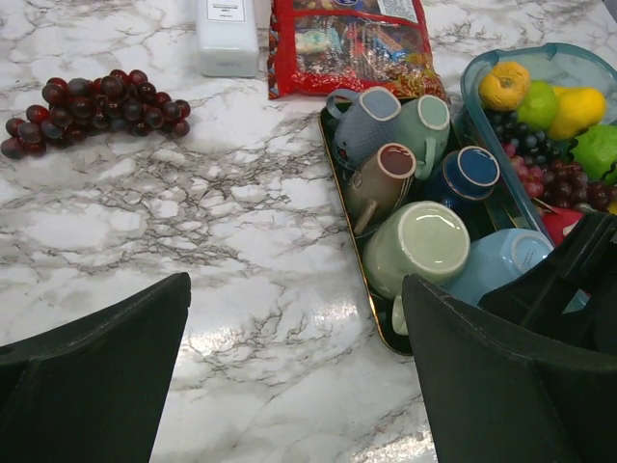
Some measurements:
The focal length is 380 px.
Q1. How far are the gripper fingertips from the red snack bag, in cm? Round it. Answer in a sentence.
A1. The red snack bag lies roughly 45 centimeters from the fingertips.

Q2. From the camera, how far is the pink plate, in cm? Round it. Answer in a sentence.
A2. The camera can't see the pink plate from here.

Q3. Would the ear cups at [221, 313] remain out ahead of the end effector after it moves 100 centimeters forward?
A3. No ear cups in view, so I can't say.

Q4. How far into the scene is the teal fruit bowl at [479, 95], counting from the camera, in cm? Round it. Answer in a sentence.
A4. In camera coordinates, the teal fruit bowl at [479, 95] has a depth of 48 centimeters.

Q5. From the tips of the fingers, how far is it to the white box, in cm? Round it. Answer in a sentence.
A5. The white box sits 42 centimeters from the gripper's fingertips.

